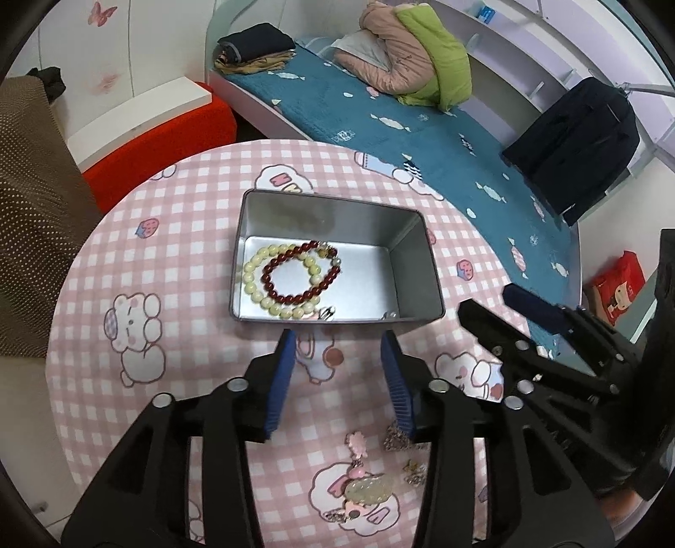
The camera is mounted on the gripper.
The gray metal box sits 25 centimetres from the camera.
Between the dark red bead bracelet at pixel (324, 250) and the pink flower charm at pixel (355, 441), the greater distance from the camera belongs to the dark red bead bracelet.
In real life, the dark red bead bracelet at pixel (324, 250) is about 7 centimetres long.
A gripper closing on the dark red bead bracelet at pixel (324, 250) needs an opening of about 5 centimetres.
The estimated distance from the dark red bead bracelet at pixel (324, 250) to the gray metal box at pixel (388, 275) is 7 centimetres.
